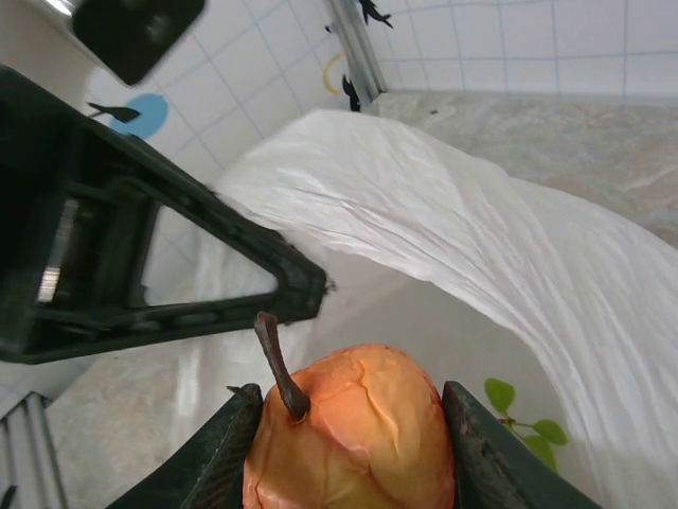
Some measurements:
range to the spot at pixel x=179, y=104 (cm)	58.2
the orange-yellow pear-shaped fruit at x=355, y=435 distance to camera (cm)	7.5
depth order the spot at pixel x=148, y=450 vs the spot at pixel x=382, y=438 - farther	spot at pixel x=148, y=450
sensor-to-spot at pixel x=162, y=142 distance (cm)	58.2
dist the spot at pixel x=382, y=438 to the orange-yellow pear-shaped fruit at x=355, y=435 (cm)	0.5
